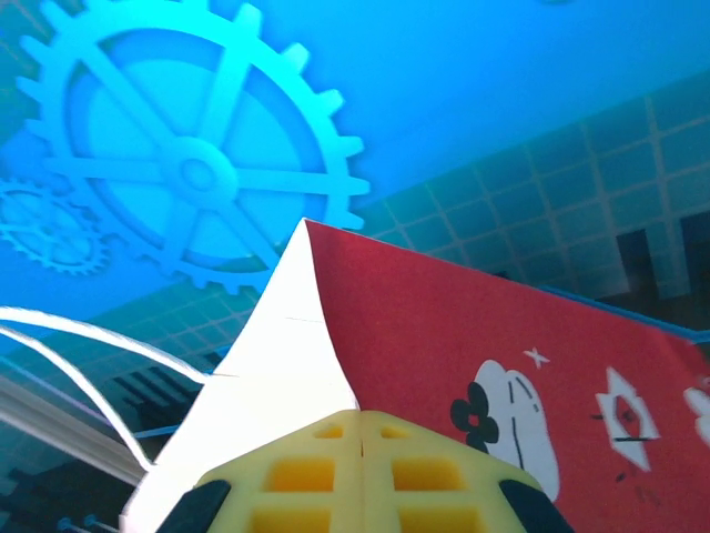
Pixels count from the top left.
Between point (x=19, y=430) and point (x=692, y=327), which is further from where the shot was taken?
point (x=19, y=430)

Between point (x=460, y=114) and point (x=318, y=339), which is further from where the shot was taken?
point (x=460, y=114)

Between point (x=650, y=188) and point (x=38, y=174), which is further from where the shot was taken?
point (x=38, y=174)

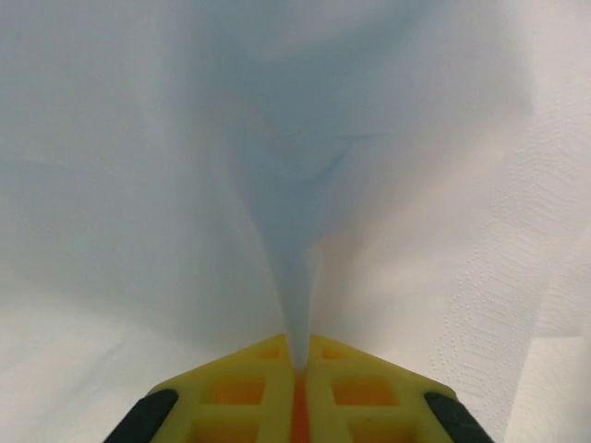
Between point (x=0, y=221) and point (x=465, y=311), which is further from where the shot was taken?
point (x=465, y=311)

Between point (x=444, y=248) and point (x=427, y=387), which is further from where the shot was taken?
point (x=444, y=248)

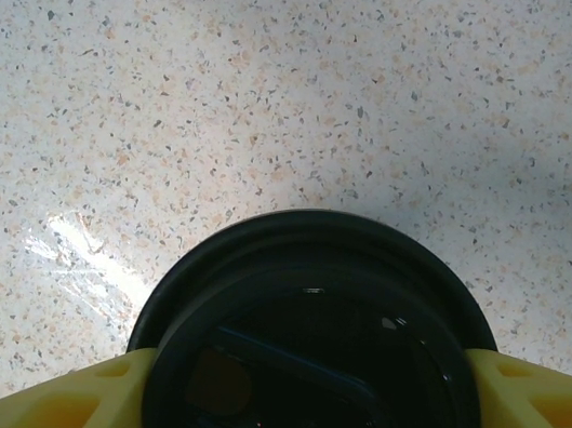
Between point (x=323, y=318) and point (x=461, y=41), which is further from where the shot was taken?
point (x=461, y=41)

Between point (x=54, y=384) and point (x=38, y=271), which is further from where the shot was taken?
point (x=38, y=271)

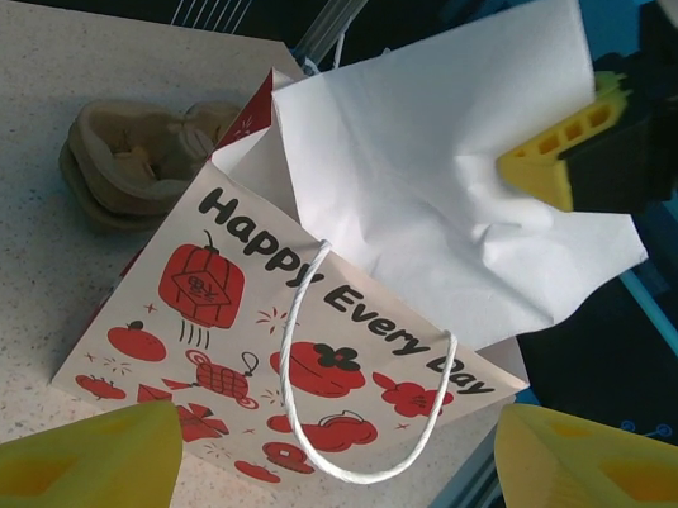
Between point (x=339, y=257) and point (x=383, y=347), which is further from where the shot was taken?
point (x=383, y=347)

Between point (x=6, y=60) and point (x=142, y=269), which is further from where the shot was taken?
point (x=6, y=60)

